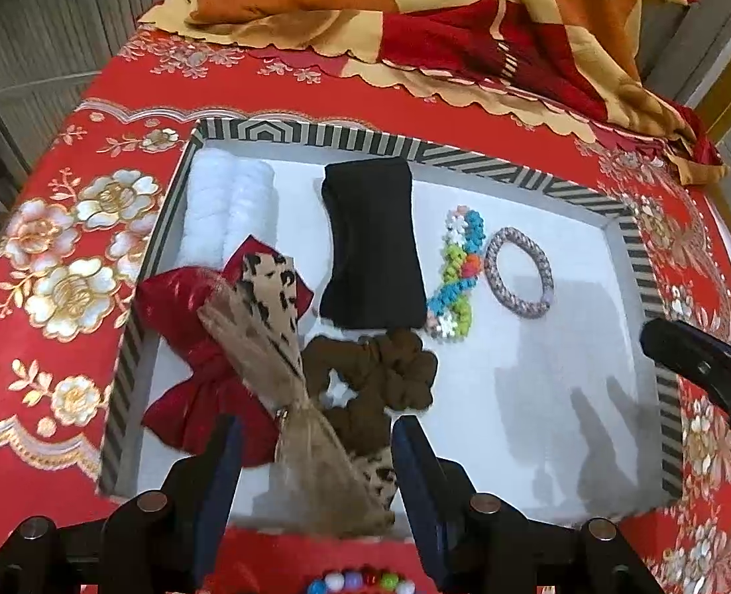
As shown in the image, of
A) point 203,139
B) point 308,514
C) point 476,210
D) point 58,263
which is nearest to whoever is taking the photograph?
point 308,514

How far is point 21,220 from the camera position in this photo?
200mm

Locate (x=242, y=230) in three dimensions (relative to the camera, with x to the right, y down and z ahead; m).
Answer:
(-0.063, -0.035, 0.203)

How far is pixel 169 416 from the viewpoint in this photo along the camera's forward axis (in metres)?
0.163

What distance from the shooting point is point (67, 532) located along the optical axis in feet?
0.194

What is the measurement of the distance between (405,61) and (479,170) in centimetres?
16.6

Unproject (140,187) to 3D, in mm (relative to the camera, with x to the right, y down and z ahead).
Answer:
(-151, -79, 243)

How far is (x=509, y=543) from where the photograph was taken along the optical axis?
0.211ft

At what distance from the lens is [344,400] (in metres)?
0.204

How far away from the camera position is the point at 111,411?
0.147 metres

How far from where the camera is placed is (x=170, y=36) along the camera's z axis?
334mm

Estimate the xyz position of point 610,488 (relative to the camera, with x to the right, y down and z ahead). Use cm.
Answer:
(16.6, 11.9, 21.2)

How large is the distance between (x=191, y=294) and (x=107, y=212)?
11.8 cm

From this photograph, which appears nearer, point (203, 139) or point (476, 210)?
point (203, 139)

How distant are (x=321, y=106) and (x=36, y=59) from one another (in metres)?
0.762

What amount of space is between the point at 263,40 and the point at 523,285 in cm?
32.4

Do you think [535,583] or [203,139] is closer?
[535,583]

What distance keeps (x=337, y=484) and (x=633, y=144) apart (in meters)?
0.499

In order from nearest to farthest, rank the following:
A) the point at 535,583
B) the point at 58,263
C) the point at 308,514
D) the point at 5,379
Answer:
the point at 535,583
the point at 308,514
the point at 5,379
the point at 58,263

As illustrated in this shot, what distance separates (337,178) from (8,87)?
3.136 ft

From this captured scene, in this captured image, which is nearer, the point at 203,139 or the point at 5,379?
the point at 5,379

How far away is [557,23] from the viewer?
0.351m

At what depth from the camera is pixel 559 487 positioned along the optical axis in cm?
20.7
